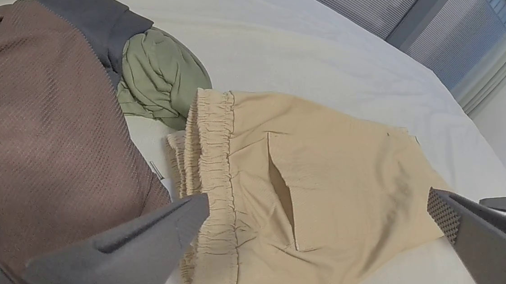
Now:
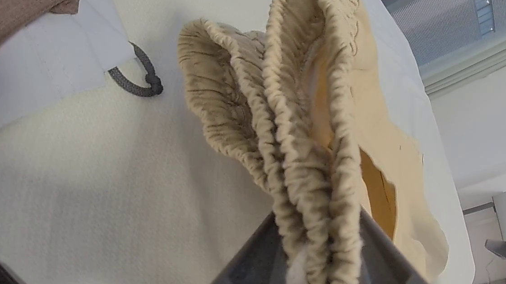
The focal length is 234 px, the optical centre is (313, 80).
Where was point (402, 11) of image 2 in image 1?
[418, 40]
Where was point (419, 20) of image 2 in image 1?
[438, 41]
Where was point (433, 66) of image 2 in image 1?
[468, 81]
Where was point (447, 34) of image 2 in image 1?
[470, 39]
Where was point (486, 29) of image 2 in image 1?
out of view
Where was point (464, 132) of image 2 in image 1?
out of view
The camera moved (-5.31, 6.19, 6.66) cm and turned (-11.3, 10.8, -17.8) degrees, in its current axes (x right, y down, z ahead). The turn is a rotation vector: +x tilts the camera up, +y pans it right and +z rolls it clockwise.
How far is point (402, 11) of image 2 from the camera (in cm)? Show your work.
In image 1: (418, 40)
Lens distortion: too large to triangulate
Estimated depth ~ 143.3 cm
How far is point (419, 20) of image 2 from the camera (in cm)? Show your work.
In image 1: (438, 41)
Lens distortion: too large to triangulate
Estimated depth ~ 151.7 cm
